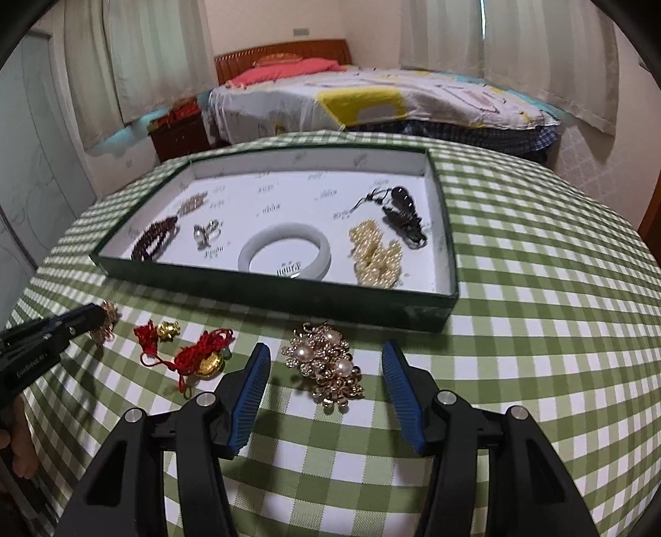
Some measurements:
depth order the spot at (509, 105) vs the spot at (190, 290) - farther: spot at (509, 105)
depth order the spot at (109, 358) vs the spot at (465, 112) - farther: spot at (465, 112)
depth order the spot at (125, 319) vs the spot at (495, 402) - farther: spot at (125, 319)
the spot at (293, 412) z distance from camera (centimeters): 11.6
